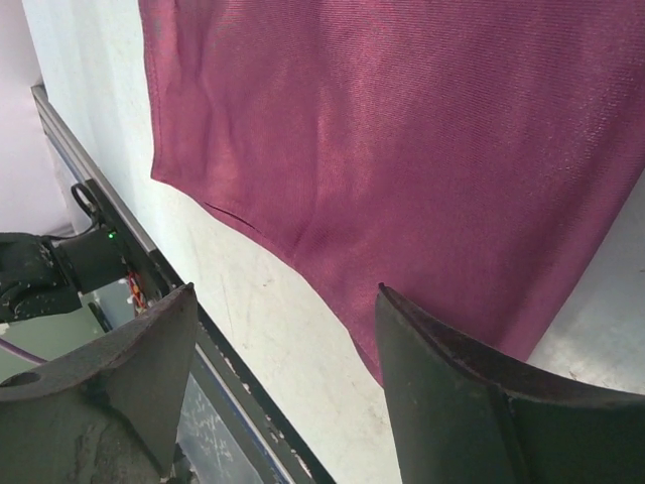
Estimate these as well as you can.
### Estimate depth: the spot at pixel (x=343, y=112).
The depth is 157 millimeters.

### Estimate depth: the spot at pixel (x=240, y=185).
The depth is 232 millimeters.

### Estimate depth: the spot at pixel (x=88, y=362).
The depth is 79 millimeters.

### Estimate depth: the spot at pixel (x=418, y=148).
The depth is 139 millimeters.

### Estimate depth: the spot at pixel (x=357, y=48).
The depth is 142 millimeters.

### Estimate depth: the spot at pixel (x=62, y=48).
The depth is 402 millimeters.

